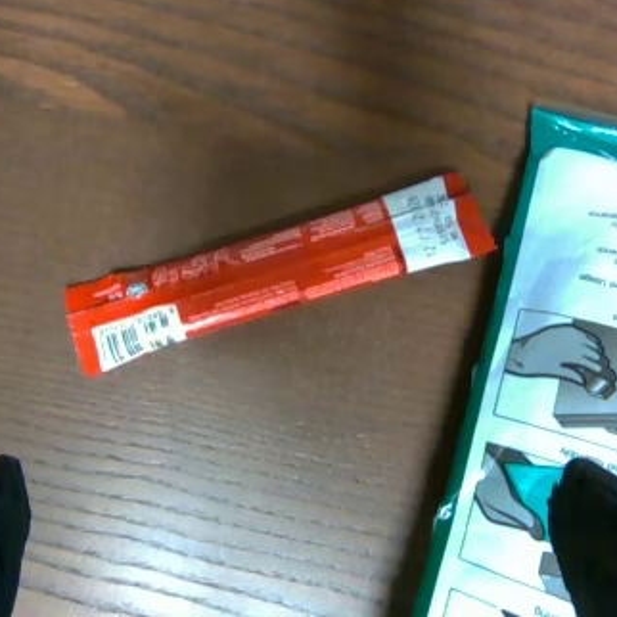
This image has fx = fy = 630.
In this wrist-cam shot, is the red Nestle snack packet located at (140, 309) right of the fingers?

no

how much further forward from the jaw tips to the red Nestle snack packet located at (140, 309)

0.129 metres

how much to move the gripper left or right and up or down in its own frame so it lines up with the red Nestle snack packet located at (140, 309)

left: 0.052 metres and down: 0.041 metres

